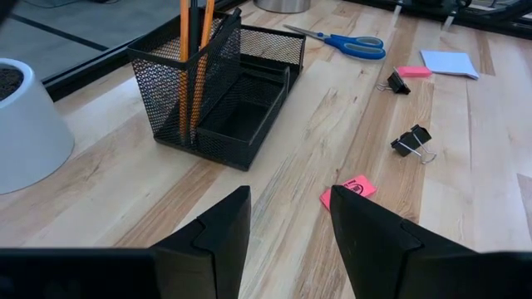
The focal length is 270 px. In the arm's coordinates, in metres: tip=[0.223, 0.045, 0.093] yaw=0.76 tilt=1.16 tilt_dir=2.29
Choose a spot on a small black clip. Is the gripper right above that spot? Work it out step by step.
Small black clip: pixel (405, 144)
Spot straight below the gripper: (268, 292)
Gap right in the picture ≈ 0.139 m
Gap up in the picture ≈ 0.139 m
Picture right, in the arm's axes = (cos(yaw), sin(yaw)) = (cos(0.76), sin(0.76)) = (0.725, 0.689)
Picture up, in the arm's axes = (-sin(yaw), cos(yaw)) = (-0.689, 0.725)
Move = gap right * picture right + gap up * picture up = 0.139 * (0.725, 0.689) + 0.139 * (-0.689, 0.725) = (0.005, 0.197) m
Target = tip + move = (0.223, 0.045) + (0.005, 0.197) = (0.228, 0.242) m
Distance to move = sqrt(0.005^2 + 0.197^2) = 0.197 m
Lined up (within 0.02 m)? 0.197 >= 0.02, so no
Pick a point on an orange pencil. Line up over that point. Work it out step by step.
Orange pencil: pixel (184, 38)
Spot straight below the gripper: (268, 292)
Gap right in the picture ≈ -0.087 m
Gap up in the picture ≈ 0.185 m
Picture right, in the arm's axes = (cos(yaw), sin(yaw)) = (cos(0.76), sin(0.76)) = (0.725, 0.689)
Picture up, in the arm's axes = (-sin(yaw), cos(yaw)) = (-0.689, 0.725)
Move = gap right * picture right + gap up * picture up = -0.087 * (0.725, 0.689) + 0.185 * (-0.689, 0.725) = (-0.191, 0.074) m
Target = tip + move = (0.223, 0.045) + (-0.191, 0.074) = (0.032, 0.119) m
Distance to move = sqrt((-0.191)^2 + 0.074^2) = 0.205 m
Lined up before the move (within 0.02 m)? 0.205 >= 0.02, so no
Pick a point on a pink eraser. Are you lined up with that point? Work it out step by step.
Pink eraser: pixel (409, 71)
Spot straight below the gripper: (268, 292)
Gap right in the picture ≈ 0.211 m
Gap up in the picture ≈ 0.311 m
Picture right, in the arm's axes = (cos(yaw), sin(yaw)) = (cos(0.76), sin(0.76)) = (0.725, 0.689)
Picture up, in the arm's axes = (-sin(yaw), cos(yaw)) = (-0.689, 0.725)
Move = gap right * picture right + gap up * picture up = 0.211 * (0.725, 0.689) + 0.311 * (-0.689, 0.725) = (-0.061, 0.371) m
Target = tip + move = (0.223, 0.045) + (-0.061, 0.371) = (0.162, 0.416) m
Distance to move = sqrt((-0.061)^2 + 0.371^2) = 0.376 m
Lined up (within 0.02 m)? 0.376 >= 0.02, so no
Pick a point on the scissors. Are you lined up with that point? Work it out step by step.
Scissors: pixel (362, 46)
Spot straight below the gripper: (268, 292)
Gap right in the picture ≈ 0.150 m
Gap up in the picture ≈ 0.369 m
Picture right, in the arm's axes = (cos(yaw), sin(yaw)) = (cos(0.76), sin(0.76)) = (0.725, 0.689)
Picture up, in the arm's axes = (-sin(yaw), cos(yaw)) = (-0.689, 0.725)
Move = gap right * picture right + gap up * picture up = 0.150 * (0.725, 0.689) + 0.369 * (-0.689, 0.725) = (-0.145, 0.371) m
Target = tip + move = (0.223, 0.045) + (-0.145, 0.371) = (0.078, 0.416) m
Distance to move = sqrt((-0.145)^2 + 0.371^2) = 0.398 m
Lined up (within 0.02 m)? 0.398 >= 0.02, so no
